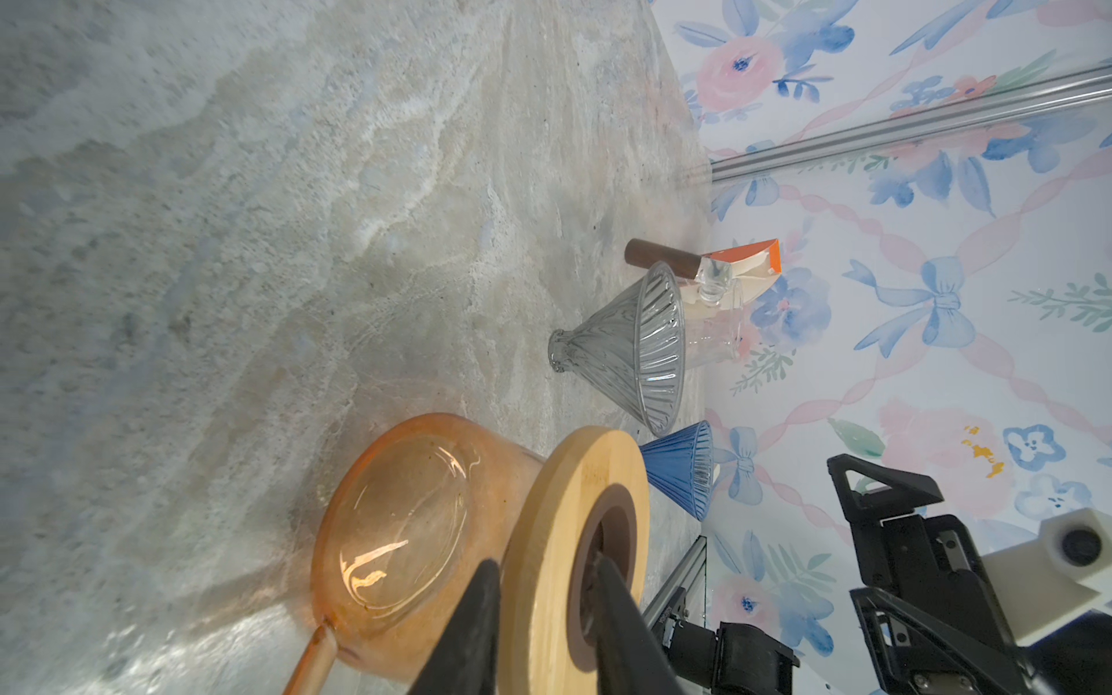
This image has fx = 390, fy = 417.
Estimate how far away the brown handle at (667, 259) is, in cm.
33.8
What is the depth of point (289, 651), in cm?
14.6
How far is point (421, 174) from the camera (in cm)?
19.5
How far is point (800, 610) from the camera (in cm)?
72.2
